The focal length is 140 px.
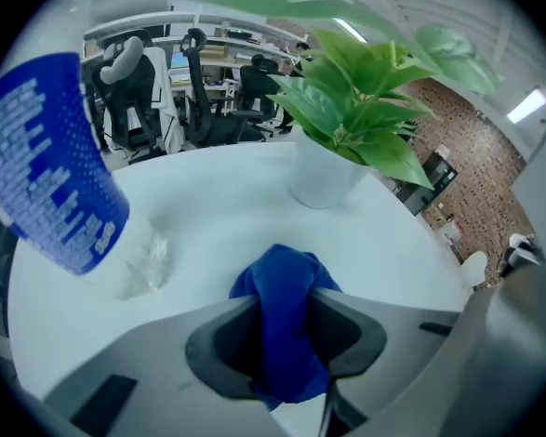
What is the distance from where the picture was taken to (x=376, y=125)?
11.0 cm

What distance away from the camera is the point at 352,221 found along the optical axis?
201 mm

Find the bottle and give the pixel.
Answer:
(44, 170)

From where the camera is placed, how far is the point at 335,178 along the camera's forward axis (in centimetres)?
14.5

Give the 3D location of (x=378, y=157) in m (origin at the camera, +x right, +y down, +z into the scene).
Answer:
(0.100, -0.059, 0.109)

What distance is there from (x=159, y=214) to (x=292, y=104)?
0.604 ft

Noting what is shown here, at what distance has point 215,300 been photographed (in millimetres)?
103

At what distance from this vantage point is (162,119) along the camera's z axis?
0.744 m

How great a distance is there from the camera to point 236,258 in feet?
0.426

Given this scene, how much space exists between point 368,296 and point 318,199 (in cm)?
13.6

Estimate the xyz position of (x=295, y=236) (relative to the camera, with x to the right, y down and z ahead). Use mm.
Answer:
(26, 21, 161)

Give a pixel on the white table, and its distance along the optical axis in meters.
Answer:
(220, 225), 0.147 meters

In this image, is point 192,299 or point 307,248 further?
point 307,248

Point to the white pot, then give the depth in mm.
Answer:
(326,174), 146 mm

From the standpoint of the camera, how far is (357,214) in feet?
0.706

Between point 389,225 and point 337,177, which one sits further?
point 389,225

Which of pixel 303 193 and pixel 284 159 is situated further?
pixel 284 159

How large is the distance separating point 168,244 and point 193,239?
0.026m

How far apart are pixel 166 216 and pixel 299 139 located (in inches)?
6.86

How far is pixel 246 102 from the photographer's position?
1470 millimetres
